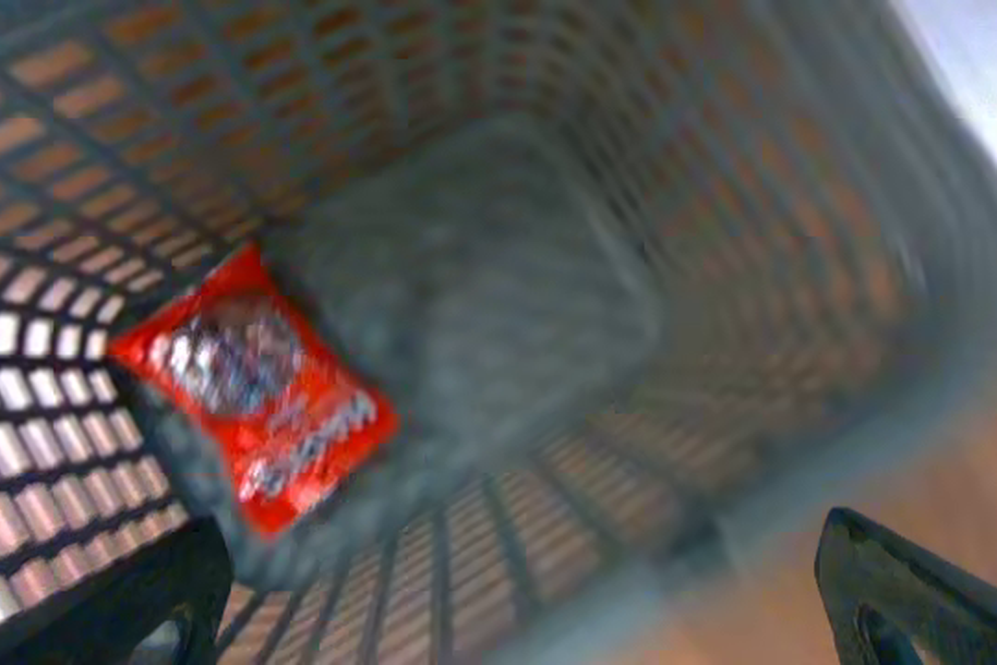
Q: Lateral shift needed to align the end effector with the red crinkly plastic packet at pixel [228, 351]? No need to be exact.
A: Left 19 cm.
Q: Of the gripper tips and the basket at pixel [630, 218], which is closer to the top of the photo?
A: The basket at pixel [630, 218].
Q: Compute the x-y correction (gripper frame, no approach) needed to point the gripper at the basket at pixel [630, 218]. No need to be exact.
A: Right 7 cm; down 4 cm.
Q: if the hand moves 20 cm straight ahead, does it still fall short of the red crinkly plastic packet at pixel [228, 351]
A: Yes.
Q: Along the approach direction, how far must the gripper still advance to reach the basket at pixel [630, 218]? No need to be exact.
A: 34 cm.
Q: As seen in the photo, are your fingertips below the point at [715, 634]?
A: No.
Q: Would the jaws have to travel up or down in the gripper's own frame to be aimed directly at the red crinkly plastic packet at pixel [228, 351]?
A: Down.
